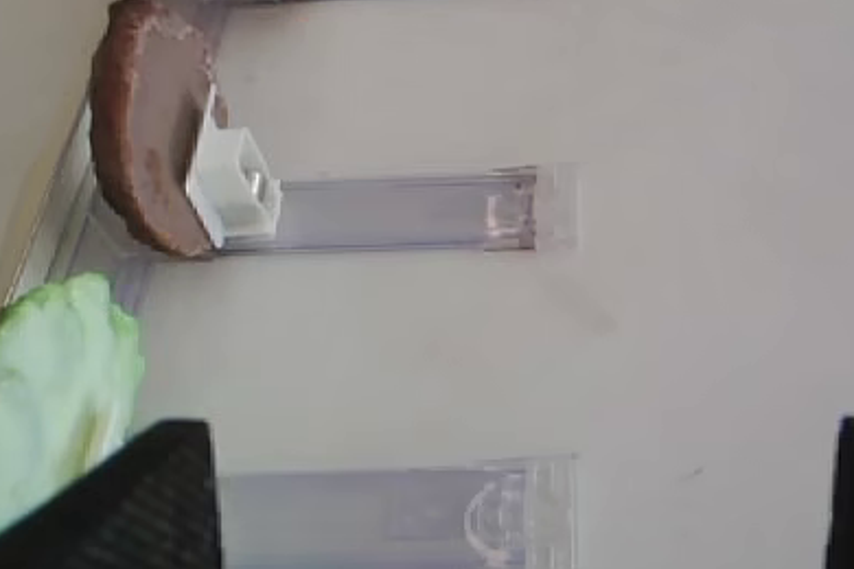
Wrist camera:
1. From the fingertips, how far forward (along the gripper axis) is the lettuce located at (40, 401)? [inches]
5.7 inches.
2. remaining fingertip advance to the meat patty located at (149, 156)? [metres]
0.237 metres.
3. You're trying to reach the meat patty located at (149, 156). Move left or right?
Left.
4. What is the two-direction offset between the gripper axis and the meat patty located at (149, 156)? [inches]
4.8 inches left / 1.1 inches down.
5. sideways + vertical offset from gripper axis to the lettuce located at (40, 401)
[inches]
4.9 inches left / 2.7 inches down.
